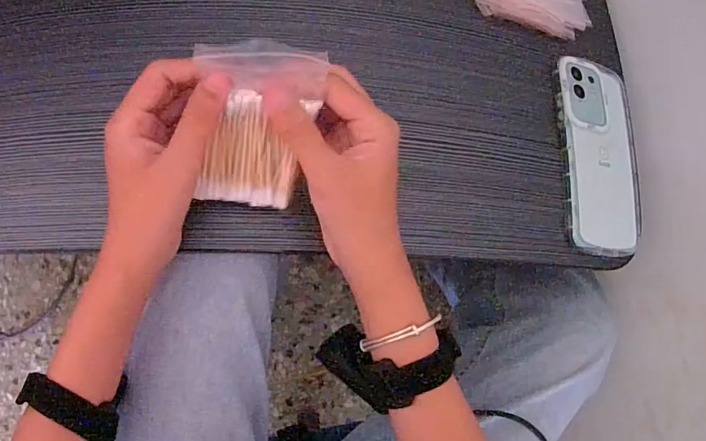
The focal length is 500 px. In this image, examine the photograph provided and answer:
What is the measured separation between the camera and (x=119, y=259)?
9.86 inches

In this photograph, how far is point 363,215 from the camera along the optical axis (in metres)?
0.280

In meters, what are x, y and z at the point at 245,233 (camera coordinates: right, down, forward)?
(-0.069, 0.007, 0.316)

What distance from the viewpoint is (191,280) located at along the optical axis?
315 millimetres

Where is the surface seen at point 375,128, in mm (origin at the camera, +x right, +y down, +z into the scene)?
(13, -52, 280)

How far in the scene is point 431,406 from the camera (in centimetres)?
29.5

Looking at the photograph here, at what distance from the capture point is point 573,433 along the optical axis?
60.1cm

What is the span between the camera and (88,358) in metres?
0.246

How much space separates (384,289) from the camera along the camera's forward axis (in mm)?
297

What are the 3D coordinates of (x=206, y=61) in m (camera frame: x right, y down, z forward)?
(-0.074, -0.086, 0.247)

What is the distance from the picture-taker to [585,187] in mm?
375

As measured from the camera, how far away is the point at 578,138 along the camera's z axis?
0.379 m
